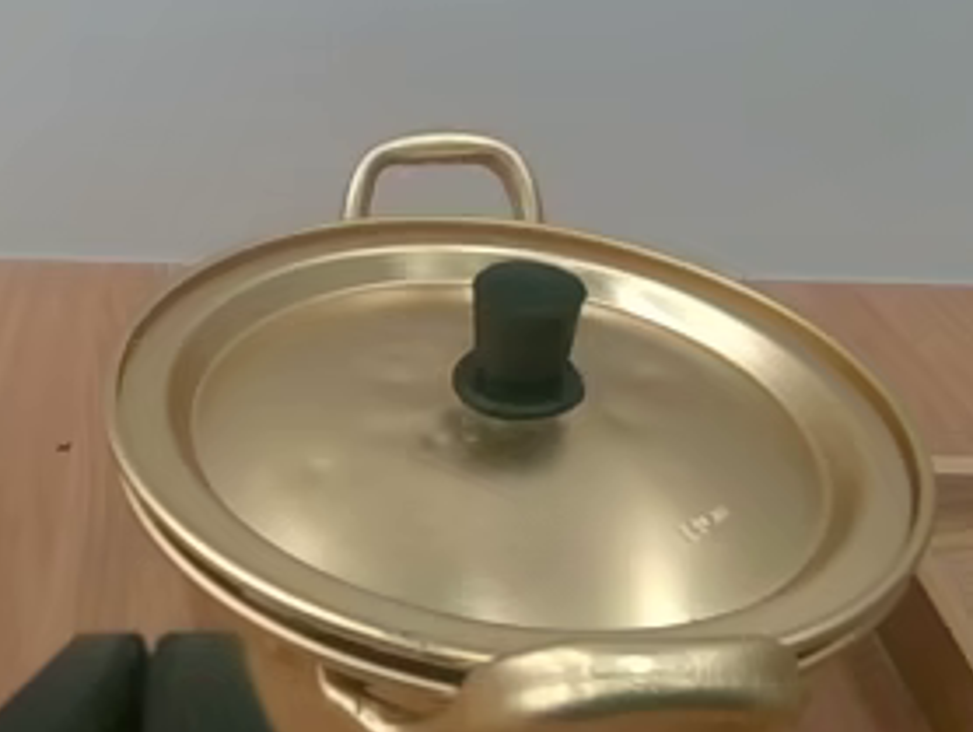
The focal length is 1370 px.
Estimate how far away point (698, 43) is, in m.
0.46
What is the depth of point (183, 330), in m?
0.30
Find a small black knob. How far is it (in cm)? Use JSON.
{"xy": [523, 344], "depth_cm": 26.9}
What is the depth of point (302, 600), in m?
0.23
